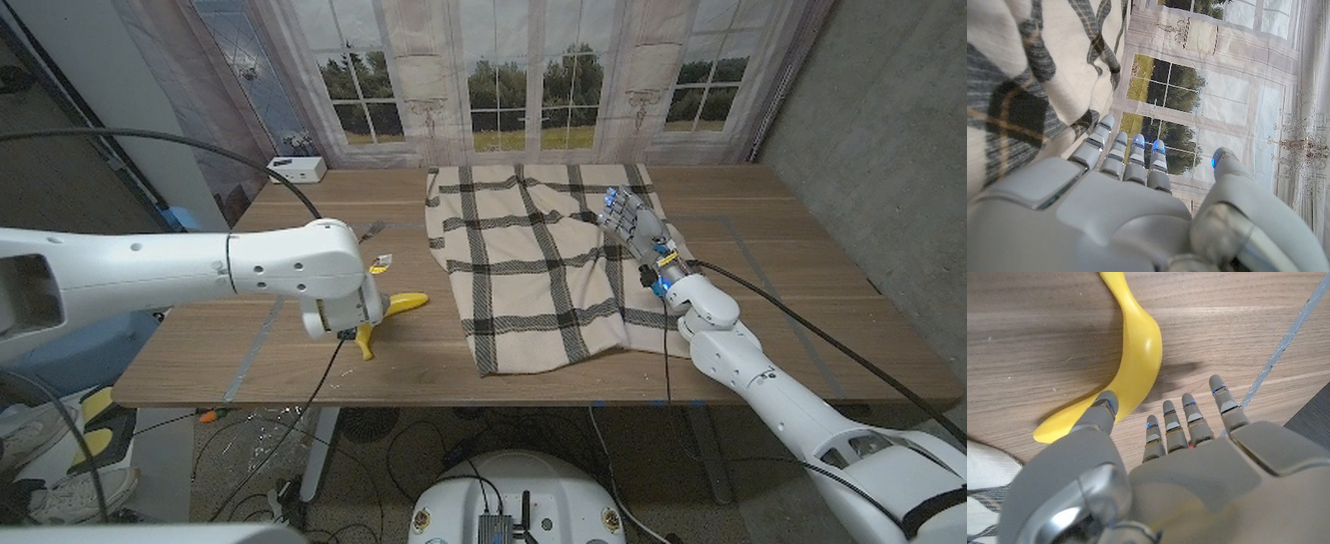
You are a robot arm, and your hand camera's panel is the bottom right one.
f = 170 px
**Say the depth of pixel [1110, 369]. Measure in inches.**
7 in

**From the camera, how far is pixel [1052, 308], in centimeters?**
12 cm

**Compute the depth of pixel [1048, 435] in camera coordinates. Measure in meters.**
0.17 m

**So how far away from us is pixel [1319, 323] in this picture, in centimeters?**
21 cm

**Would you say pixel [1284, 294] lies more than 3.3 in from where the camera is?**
Yep

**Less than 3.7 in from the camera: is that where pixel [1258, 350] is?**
Nope

